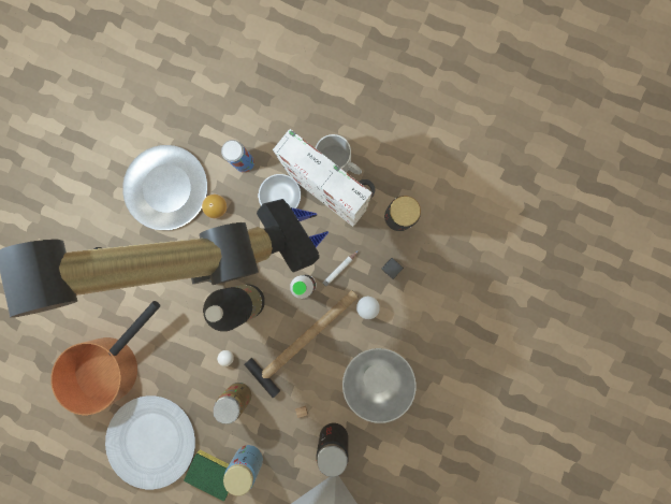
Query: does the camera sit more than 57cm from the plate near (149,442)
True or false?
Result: true
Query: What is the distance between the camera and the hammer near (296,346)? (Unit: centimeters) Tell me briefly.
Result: That's 116.4cm.
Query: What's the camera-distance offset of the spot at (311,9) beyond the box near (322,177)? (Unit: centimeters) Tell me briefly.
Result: Just about 30.6cm.
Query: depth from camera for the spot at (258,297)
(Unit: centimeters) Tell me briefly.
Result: That's 112.0cm.
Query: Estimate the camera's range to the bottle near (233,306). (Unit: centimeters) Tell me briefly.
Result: 93.4cm, roughly.
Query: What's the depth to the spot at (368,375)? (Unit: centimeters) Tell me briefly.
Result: I'd say 117.9cm.
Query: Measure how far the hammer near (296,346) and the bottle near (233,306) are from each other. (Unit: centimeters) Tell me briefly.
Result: Looks like 28.3cm.
